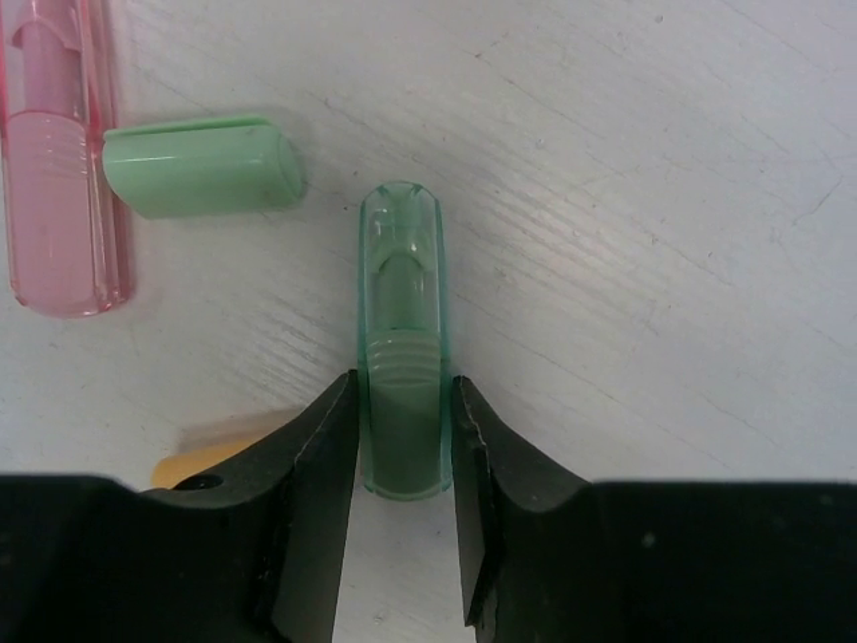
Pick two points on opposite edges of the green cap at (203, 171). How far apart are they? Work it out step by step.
Actual span ≈ 2.2 cm
Edge pixels: (199, 120), (207, 214)
Span in pixels = sqrt((207 - 199)^2 + (214 - 120)^2) = 94 px
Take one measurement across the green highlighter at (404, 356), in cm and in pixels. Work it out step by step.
Actual span ≈ 8.4 cm
Edge pixels: (402, 182), (406, 498)
Span in pixels = sqrt((406 - 402)^2 + (498 - 182)^2) = 316 px
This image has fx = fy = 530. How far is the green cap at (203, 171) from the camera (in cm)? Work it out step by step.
Depth = focal length * actual span / span in pixels = 530 * 2.2 / 94 = 12.4 cm
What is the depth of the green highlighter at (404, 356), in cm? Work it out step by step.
Depth = focal length * actual span / span in pixels = 530 * 8.4 / 316 = 14.1 cm
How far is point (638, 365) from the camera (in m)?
0.149
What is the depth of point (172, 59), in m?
0.129
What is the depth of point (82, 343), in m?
0.146
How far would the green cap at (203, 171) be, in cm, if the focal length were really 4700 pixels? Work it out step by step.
Depth = focal length * actual span / span in pixels = 4700 * 2.2 / 94 = 110.0 cm
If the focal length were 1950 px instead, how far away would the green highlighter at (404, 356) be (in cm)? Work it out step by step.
Depth = focal length * actual span / span in pixels = 1950 * 8.4 / 316 = 51.8 cm
